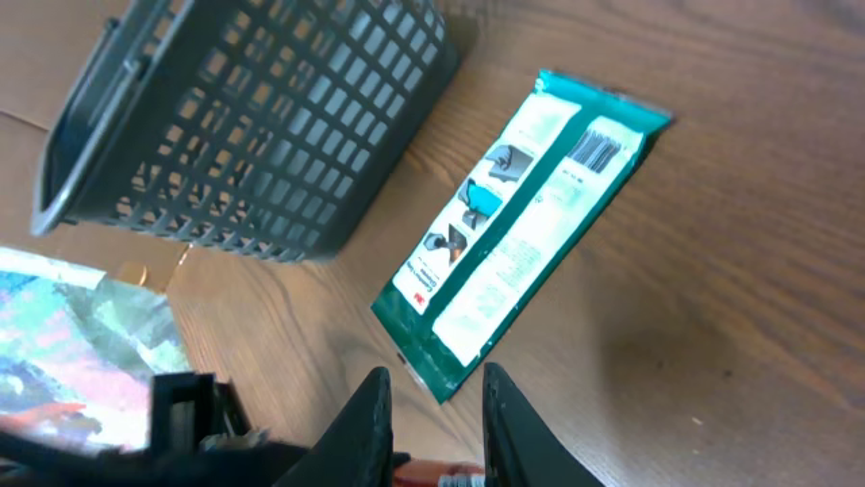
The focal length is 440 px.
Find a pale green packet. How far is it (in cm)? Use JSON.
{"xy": [554, 169], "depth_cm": 38.3}
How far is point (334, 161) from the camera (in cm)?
47.7
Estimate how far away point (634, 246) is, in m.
0.332
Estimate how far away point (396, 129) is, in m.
0.510
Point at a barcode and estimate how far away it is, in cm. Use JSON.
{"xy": [596, 148], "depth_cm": 36.4}
